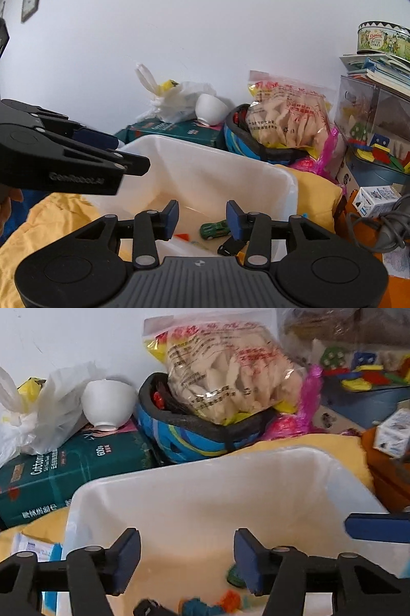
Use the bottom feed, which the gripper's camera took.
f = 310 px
(1) How wide is the upturned white bowl @ x=108, y=403 where the fingers would close on it?
Solution: 89 millimeters
(2) What's the distance to the white plastic bag @ x=38, y=411 from the camera position?
Solution: 394 millimeters
(3) Farther one, the dark green tissue pack @ x=63, y=478 or the white plastic bin @ x=332, y=469?
Solution: The dark green tissue pack
